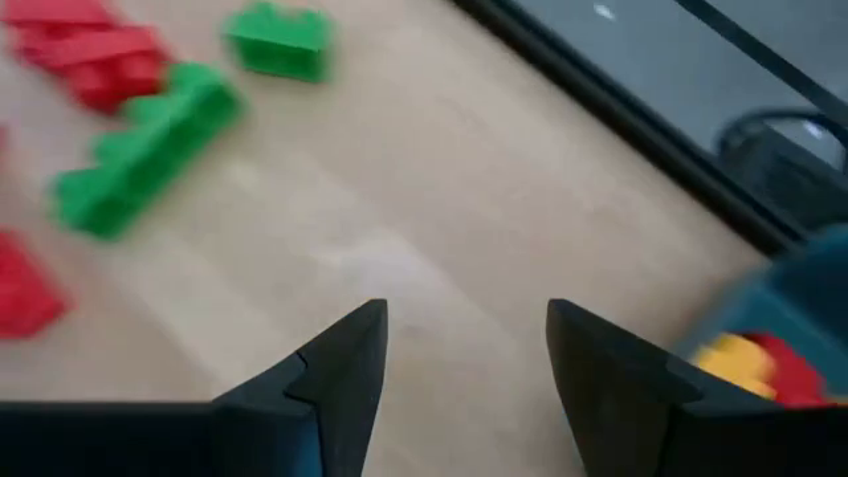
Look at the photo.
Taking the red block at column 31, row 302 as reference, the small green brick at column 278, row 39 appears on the right side in the photo.
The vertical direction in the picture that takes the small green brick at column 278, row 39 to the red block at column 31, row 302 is down.
